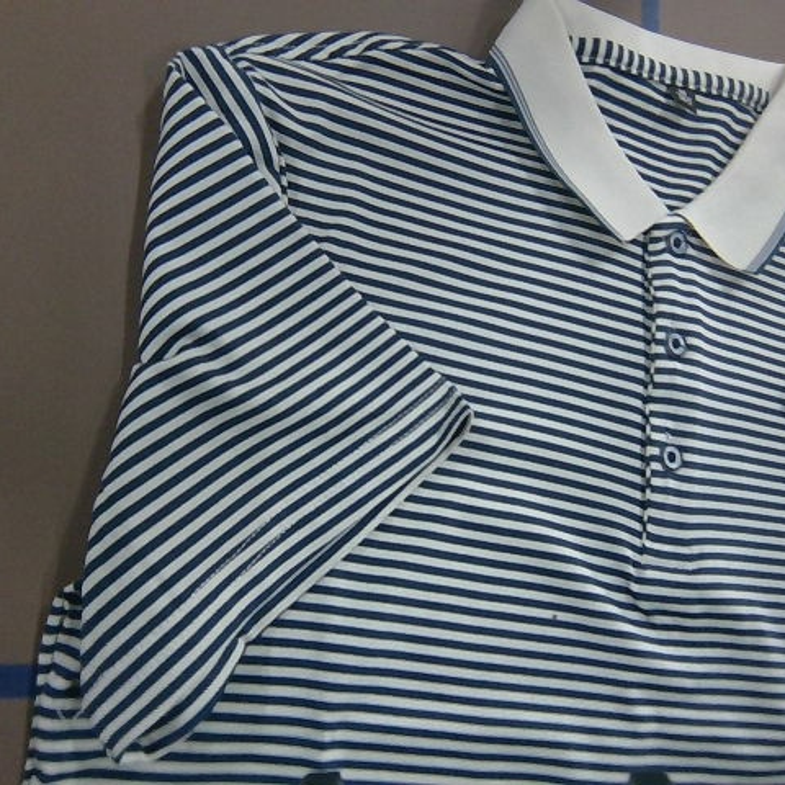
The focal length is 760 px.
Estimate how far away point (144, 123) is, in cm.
28.1
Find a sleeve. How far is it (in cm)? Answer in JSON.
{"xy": [285, 417], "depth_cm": 26.7}
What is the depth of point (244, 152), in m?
0.278
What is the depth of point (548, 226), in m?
0.331
